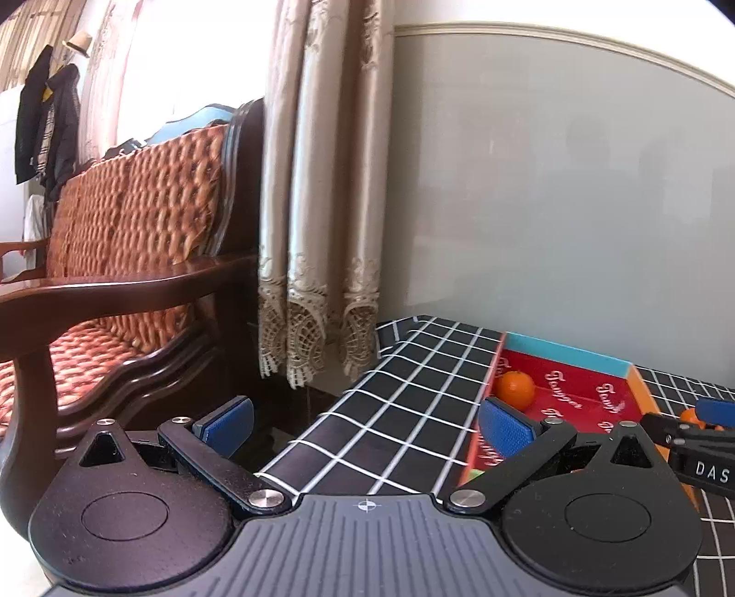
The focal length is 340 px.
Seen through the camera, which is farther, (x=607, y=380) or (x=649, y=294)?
(x=649, y=294)

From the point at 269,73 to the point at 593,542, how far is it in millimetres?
656

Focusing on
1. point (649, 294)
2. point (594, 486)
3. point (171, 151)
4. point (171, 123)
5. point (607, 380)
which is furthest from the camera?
point (171, 123)

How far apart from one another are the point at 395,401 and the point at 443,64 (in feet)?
1.819

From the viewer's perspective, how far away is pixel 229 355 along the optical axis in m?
0.612

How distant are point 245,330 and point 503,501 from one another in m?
0.608

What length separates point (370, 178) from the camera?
1.681ft

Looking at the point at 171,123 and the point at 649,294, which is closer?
the point at 649,294

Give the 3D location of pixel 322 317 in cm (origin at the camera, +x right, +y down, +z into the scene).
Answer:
(-7.3, 0.1, 54.7)

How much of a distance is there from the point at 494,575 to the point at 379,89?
58.2 centimetres

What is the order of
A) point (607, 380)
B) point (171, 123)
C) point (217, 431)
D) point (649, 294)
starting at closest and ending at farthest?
point (217, 431) < point (607, 380) < point (649, 294) < point (171, 123)

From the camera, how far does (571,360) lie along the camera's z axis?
0.336m

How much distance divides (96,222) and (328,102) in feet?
2.996

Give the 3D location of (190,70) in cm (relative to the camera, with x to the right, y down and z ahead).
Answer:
(-62.1, -85.8, 84.8)

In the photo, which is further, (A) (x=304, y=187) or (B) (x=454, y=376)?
(A) (x=304, y=187)

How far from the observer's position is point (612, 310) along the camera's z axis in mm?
460

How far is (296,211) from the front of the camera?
487 millimetres

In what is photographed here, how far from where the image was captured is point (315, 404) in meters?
0.761

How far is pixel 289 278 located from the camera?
1.702ft

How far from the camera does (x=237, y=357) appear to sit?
2.032 ft

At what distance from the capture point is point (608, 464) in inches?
2.45

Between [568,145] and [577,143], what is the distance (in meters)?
0.016

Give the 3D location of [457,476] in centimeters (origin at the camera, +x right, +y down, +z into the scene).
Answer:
(6.7, 12.0, 23.2)
